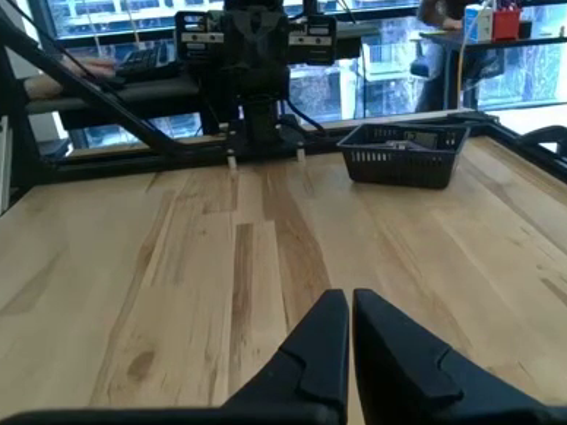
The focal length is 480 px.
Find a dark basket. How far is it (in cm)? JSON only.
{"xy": [385, 165], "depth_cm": 61.0}
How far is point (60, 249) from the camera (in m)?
0.53
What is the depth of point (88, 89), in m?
0.68
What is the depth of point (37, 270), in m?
0.49
